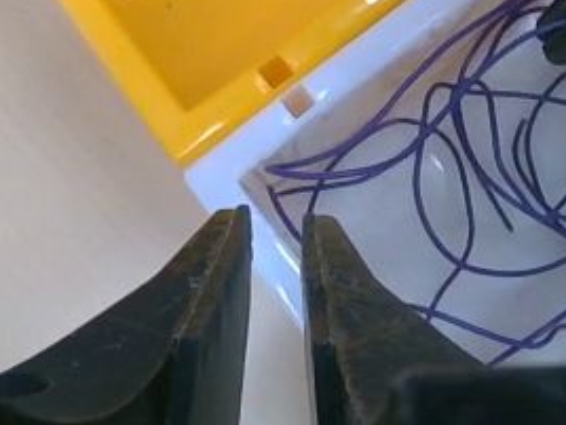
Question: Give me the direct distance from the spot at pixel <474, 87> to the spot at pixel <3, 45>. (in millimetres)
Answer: 169 mm

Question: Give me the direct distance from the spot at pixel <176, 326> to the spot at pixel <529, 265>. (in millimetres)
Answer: 204 mm

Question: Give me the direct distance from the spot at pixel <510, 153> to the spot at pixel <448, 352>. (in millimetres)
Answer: 204 mm

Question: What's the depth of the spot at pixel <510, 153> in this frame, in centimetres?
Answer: 27.7 cm

